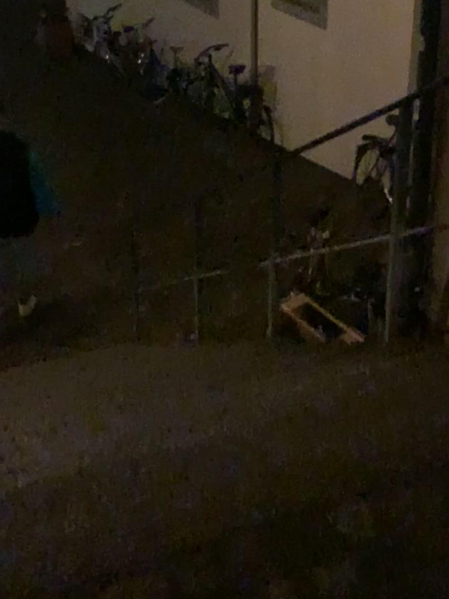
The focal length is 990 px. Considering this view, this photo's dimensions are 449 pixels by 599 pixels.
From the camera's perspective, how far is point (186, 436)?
7.14 ft

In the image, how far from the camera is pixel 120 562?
1.78 m

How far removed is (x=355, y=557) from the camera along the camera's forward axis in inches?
69.7

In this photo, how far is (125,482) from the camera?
195 cm

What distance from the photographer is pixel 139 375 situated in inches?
148

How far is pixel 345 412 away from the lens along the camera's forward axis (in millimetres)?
2274

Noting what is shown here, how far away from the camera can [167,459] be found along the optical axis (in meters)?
2.02

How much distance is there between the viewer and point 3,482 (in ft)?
6.56
